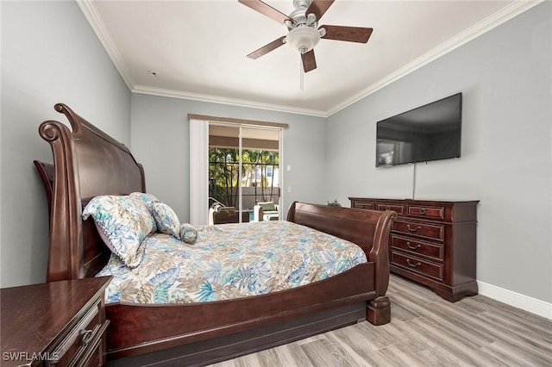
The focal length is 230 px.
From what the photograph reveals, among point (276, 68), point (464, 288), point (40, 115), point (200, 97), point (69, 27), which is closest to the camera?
point (40, 115)

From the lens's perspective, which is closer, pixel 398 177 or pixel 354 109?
pixel 398 177

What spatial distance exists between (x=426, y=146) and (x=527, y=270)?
1542 mm

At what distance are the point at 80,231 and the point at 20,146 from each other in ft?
2.18

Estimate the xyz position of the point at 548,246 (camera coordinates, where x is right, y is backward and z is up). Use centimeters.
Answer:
(238, -199, -55)

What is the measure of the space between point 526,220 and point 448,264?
2.57 feet

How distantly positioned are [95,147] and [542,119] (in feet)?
11.9

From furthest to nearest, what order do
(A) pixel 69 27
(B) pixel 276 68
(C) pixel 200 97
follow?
1. (C) pixel 200 97
2. (B) pixel 276 68
3. (A) pixel 69 27

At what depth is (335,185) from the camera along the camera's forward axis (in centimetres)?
489

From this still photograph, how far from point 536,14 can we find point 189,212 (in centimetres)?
489

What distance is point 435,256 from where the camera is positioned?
240 centimetres

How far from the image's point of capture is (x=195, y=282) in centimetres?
132

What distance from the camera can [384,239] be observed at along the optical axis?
5.95ft

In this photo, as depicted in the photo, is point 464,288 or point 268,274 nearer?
point 268,274

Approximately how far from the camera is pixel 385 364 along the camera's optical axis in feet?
4.77

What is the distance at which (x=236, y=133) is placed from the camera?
4.60 meters

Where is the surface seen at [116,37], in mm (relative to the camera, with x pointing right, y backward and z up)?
(-1814, -2604, 1667)

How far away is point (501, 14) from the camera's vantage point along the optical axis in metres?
2.25

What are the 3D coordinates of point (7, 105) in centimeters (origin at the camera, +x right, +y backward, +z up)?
(-141, -120, 41)

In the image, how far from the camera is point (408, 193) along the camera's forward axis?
128 inches

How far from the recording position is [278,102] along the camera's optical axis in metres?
4.59

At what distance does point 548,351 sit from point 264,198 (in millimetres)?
4060
